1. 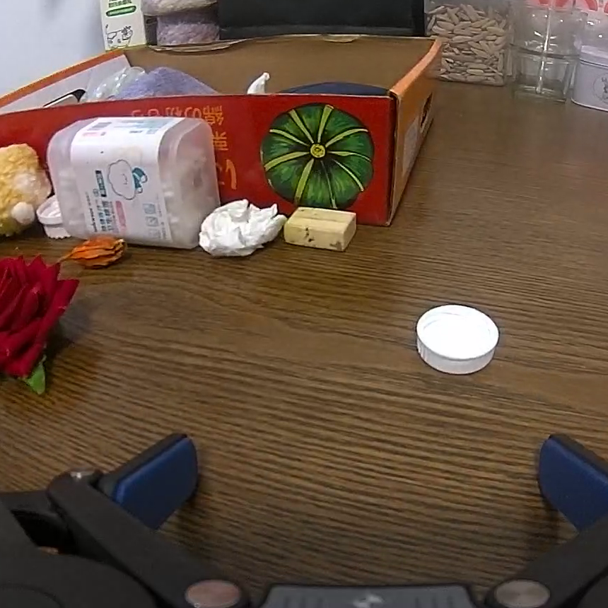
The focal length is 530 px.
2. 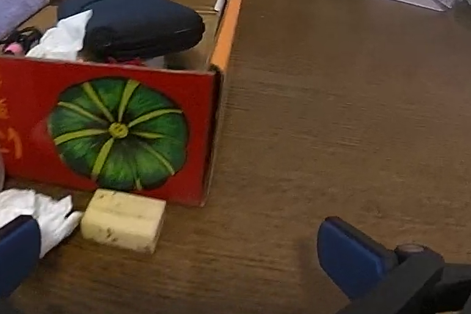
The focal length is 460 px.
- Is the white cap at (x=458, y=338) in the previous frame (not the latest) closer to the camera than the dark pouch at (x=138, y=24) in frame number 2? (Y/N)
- Y
